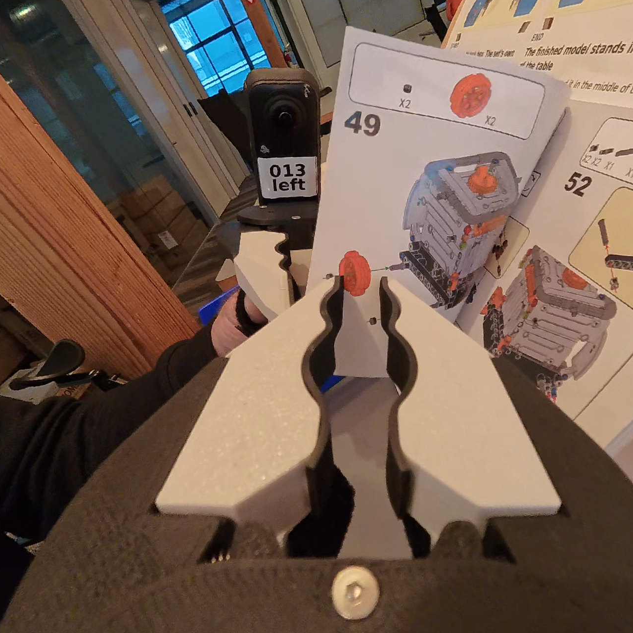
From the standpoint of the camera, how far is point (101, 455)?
0.419m

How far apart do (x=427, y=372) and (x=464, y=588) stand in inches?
1.81

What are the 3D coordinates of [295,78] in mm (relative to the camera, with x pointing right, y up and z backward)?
(-10, 140, -238)

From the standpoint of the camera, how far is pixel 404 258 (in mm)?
147

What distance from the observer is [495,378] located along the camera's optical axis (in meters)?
0.084

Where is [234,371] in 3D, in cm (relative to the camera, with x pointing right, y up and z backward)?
(-1.8, -1.2, -9.2)

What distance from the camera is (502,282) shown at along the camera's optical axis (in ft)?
0.569

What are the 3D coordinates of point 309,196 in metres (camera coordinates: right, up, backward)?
(-0.003, 0.087, -0.289)

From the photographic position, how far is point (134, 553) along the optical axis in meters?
0.060

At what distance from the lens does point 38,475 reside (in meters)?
0.419

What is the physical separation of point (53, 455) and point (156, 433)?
0.434m

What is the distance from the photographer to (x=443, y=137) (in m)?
0.131

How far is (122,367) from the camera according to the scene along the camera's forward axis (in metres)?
0.852

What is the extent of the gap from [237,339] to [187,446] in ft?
0.804

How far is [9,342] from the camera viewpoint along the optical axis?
290.1 cm
